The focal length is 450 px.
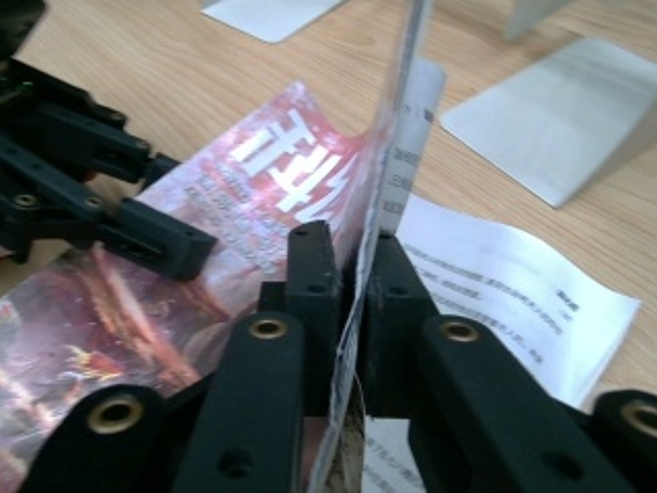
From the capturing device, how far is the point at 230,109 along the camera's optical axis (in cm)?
27.4

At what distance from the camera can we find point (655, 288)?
0.620 ft

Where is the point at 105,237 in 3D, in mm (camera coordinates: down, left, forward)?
(-3, 84, 163)

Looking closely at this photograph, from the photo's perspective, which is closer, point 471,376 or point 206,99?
point 471,376

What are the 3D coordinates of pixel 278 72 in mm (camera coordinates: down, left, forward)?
(-115, 34, 294)

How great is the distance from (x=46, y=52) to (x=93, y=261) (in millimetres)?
241

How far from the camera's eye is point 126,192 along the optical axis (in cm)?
23.8

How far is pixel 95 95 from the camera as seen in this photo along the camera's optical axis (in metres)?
0.292

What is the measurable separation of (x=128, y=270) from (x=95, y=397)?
140 millimetres

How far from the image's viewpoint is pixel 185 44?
323mm

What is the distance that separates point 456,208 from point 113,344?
0.166 m

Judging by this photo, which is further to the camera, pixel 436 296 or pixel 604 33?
pixel 604 33

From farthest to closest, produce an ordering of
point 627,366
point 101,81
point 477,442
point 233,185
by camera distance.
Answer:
1. point 101,81
2. point 233,185
3. point 627,366
4. point 477,442

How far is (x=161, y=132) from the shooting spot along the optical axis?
0.265 m

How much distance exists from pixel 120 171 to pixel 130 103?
106 mm

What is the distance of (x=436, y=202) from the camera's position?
222mm

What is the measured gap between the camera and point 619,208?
214 millimetres

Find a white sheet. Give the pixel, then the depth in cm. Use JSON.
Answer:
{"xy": [501, 298], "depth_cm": 18.8}
